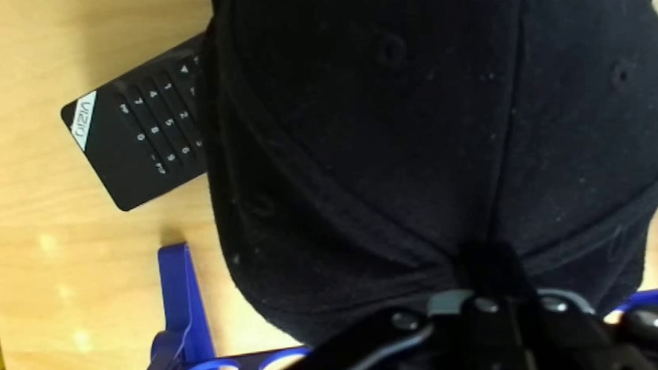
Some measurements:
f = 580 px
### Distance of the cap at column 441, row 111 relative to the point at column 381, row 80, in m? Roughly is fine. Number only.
0.02

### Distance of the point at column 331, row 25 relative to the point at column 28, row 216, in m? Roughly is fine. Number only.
0.23

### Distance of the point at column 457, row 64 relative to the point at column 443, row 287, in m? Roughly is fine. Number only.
0.06

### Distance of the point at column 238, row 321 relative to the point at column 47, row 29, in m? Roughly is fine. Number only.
0.17

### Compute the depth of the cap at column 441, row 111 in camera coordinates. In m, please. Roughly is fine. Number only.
0.15

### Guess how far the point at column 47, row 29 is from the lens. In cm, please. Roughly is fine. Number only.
30

